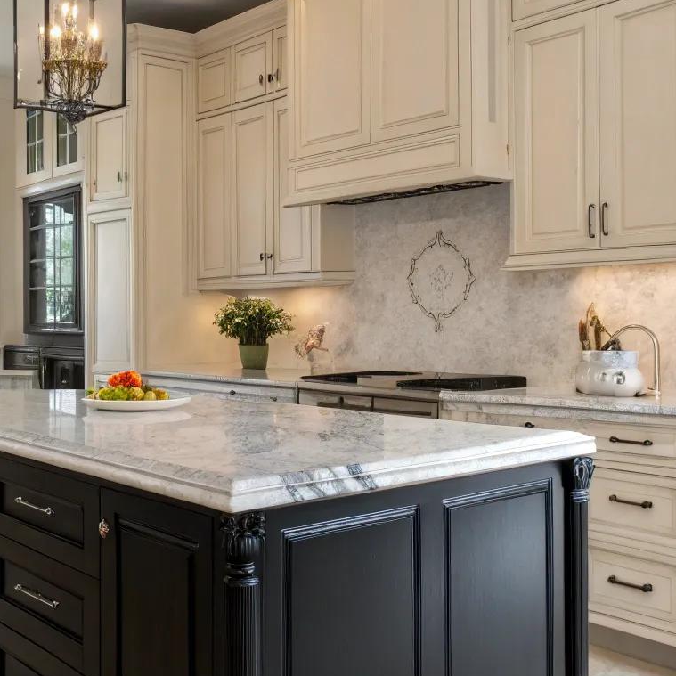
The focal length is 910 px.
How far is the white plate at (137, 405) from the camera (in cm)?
277.7
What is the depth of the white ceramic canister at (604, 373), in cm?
341.0
